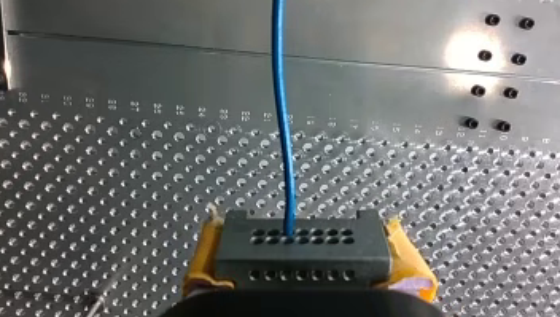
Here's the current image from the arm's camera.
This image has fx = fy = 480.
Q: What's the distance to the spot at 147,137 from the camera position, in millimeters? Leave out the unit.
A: 448
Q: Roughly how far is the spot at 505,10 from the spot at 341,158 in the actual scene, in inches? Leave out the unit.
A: 7.5
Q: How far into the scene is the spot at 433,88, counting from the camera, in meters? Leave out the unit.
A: 0.429
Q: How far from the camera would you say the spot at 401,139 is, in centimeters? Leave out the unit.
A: 44.3
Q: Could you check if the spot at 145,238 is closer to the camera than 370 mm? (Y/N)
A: N
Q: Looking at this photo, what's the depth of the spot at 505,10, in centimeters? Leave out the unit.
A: 40.9
